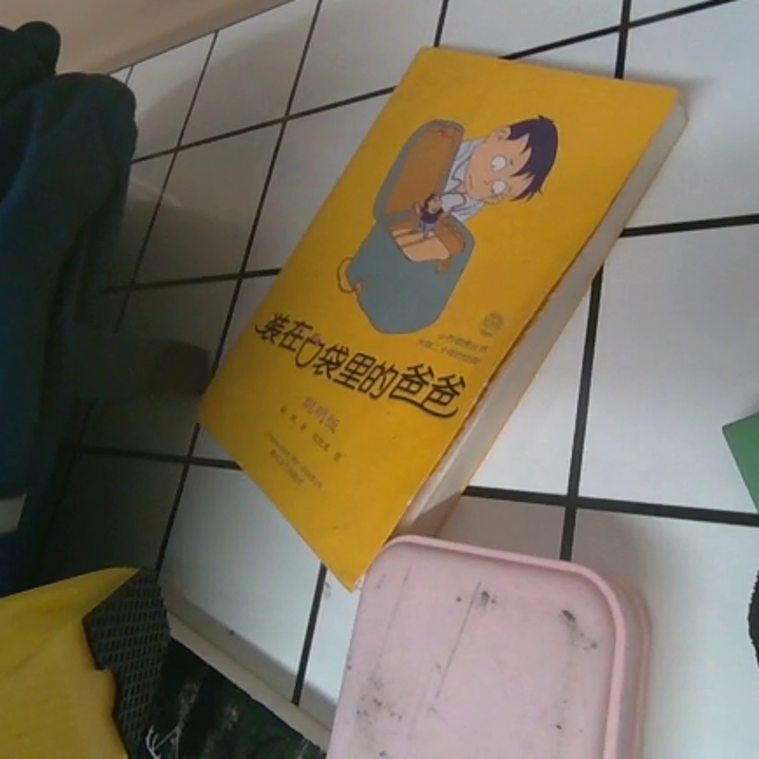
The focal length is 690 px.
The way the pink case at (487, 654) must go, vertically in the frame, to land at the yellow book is up.
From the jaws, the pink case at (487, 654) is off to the right as seen in the photo.
